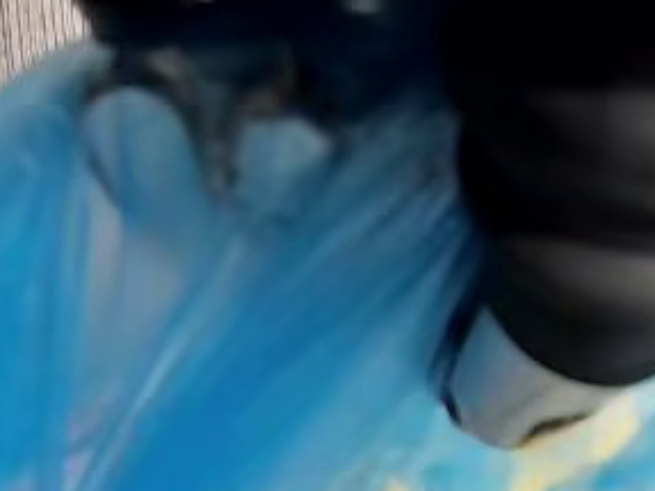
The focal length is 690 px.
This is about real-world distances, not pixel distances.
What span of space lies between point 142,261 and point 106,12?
0.030 m

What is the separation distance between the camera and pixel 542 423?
0.253 feet

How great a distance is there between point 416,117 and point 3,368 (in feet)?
0.255

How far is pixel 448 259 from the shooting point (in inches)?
3.09

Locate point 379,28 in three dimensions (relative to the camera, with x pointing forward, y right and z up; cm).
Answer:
(7.6, 0.6, 2.1)

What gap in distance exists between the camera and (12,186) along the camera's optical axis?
4.13 inches

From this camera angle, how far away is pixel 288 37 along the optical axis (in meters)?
0.079

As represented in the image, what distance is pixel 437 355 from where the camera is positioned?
0.276 ft

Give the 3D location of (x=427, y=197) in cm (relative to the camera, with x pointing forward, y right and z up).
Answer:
(7.8, 1.1, 0.5)

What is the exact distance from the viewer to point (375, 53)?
0.077 meters

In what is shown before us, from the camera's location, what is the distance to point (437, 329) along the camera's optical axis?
3.25 inches

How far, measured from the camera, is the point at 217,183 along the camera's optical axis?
87mm

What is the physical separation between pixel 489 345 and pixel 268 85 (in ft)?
0.122

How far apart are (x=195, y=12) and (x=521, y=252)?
43 millimetres

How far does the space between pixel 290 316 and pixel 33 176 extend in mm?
43

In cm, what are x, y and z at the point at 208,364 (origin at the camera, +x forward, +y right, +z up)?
(9.4, -1.6, -1.6)

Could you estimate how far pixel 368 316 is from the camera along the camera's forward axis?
0.083 m
